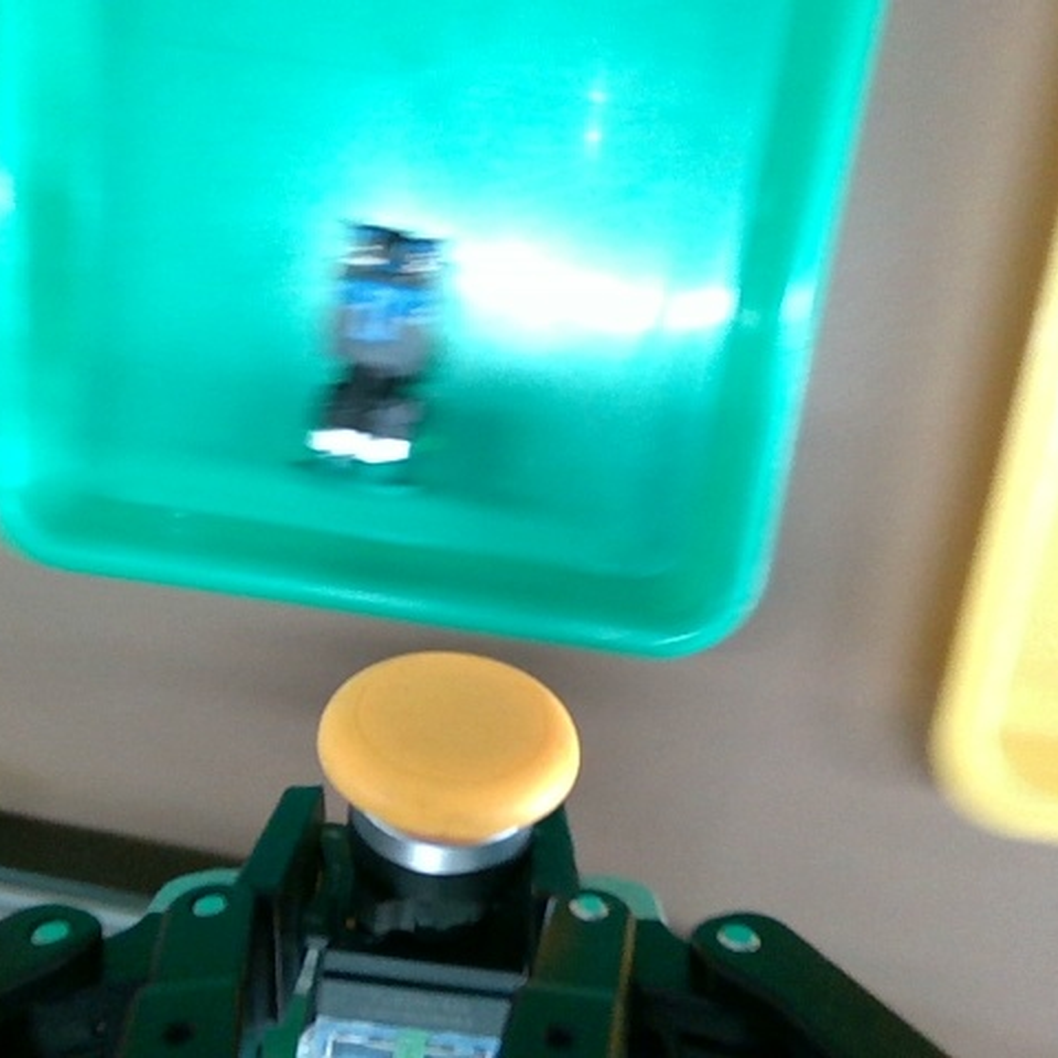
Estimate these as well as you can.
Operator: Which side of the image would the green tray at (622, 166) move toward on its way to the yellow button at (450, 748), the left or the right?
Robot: Left.
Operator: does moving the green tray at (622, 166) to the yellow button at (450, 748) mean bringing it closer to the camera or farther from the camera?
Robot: Closer.
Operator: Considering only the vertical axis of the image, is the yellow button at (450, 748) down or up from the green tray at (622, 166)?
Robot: Down.
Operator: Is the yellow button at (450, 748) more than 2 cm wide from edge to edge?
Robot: Yes.
